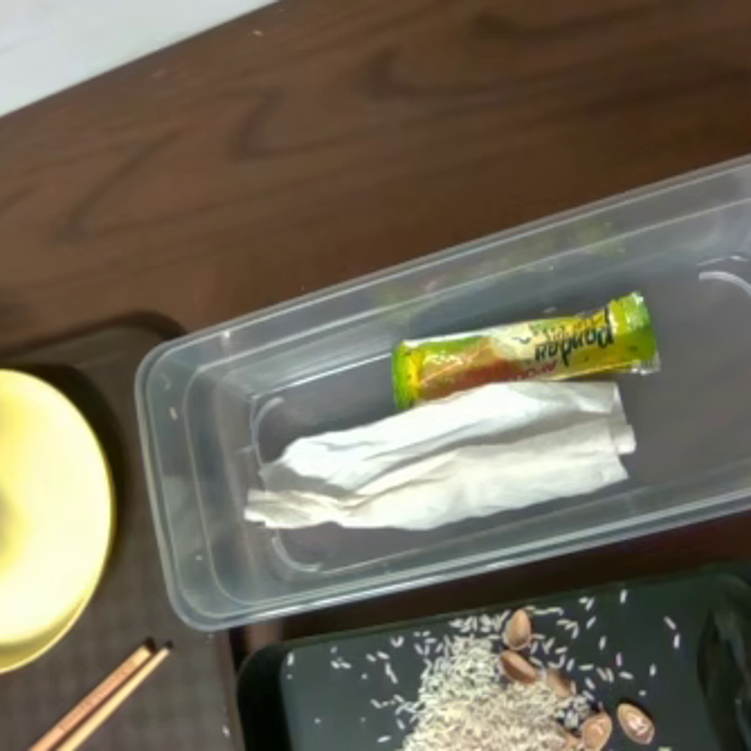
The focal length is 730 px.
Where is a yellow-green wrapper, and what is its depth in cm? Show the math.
Pixel: (599, 340)
Opposite edges: (393, 369), (651, 331)
Size in pixels = √((651 − 393)² + (369 − 331)²) = 261 px
Real size ≈ 12.9 cm
Depth = focal length × real size / size in pixels = 730 × 12.9 / 261 = 36.1 cm
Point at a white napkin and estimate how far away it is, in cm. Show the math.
Pixel: (509, 446)
Opposite edges: (247, 505), (624, 418)
Size in pixels = √((624 − 247)² + (505 − 418)²) = 387 px
Real size ≈ 19.5 cm
Depth = focal length × real size / size in pixels = 730 × 19.5 / 387 = 36.8 cm
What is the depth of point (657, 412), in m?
0.367
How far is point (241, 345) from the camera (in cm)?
36.9
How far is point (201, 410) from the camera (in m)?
0.392
